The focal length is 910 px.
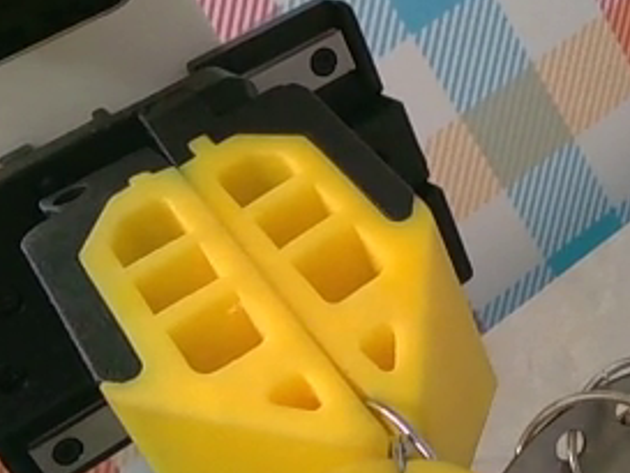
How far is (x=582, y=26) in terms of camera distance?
837 millimetres

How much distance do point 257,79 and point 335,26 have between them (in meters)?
0.02

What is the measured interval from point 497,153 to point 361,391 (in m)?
0.76

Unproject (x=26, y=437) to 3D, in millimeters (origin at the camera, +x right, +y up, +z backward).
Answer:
(-54, -37, -178)

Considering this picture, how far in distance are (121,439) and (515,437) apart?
52.9 centimetres

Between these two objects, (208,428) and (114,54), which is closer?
(208,428)

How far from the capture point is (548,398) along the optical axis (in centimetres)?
68.8

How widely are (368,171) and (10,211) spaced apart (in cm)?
6.2

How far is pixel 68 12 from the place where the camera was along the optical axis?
0.478 feet

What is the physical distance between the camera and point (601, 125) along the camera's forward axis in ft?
2.84

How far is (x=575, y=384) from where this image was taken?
682 mm

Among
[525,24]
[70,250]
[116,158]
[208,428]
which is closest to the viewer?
[208,428]

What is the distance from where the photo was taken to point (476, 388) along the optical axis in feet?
0.41

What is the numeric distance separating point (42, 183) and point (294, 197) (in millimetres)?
47

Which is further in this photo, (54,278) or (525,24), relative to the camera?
(525,24)

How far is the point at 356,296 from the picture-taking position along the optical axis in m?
0.12

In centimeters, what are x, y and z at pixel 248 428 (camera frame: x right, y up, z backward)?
(-0.8, -2.2, -11.0)

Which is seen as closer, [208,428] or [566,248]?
[208,428]

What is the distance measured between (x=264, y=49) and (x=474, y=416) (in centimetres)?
8.8

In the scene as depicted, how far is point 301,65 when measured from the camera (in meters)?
0.18

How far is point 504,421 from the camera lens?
2.288 ft

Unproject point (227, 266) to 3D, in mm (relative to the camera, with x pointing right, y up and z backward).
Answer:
(-12, -4, -127)

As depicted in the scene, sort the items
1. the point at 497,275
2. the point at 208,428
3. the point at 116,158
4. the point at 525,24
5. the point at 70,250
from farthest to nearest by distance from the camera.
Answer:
the point at 497,275 → the point at 525,24 → the point at 116,158 → the point at 70,250 → the point at 208,428
